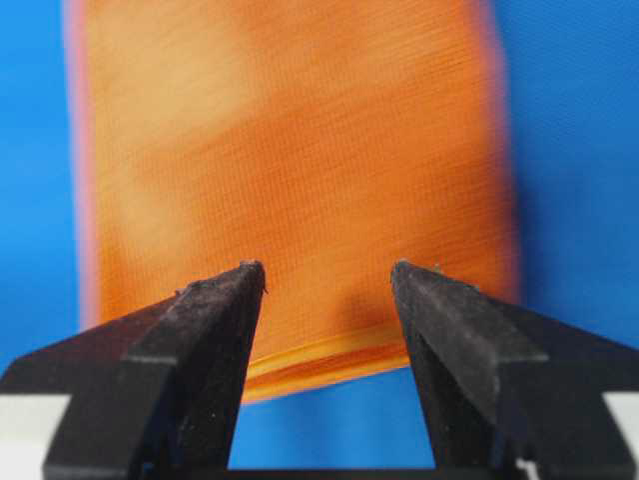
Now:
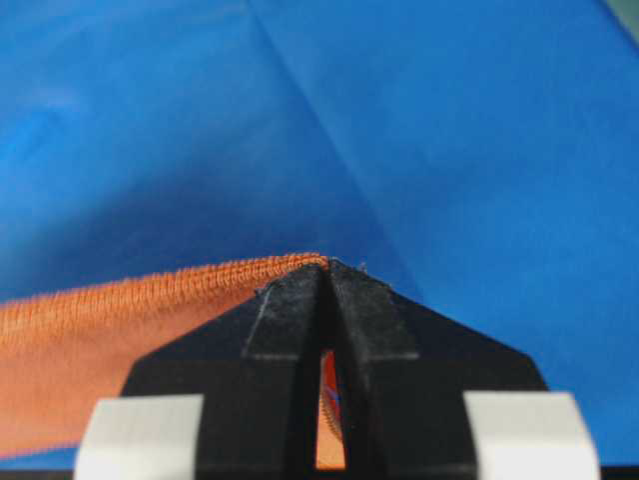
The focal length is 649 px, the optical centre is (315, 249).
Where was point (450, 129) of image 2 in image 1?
out of view
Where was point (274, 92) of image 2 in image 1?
out of view
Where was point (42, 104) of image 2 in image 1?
out of view
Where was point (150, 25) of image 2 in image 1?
out of view
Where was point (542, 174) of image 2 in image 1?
out of view
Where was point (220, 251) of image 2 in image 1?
out of view
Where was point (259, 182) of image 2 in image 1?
out of view
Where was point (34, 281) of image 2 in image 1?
out of view
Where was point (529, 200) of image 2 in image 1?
out of view
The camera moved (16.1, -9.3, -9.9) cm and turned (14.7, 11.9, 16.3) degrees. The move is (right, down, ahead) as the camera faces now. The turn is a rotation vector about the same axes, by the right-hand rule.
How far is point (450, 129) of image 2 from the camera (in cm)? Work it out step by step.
Same point in image 1: out of view, so can't triangulate
Depth by eye ≈ 34.7 cm
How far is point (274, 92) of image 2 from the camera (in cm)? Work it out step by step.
Same point in image 1: out of view, so can't triangulate
Depth by eye ≈ 37.0 cm
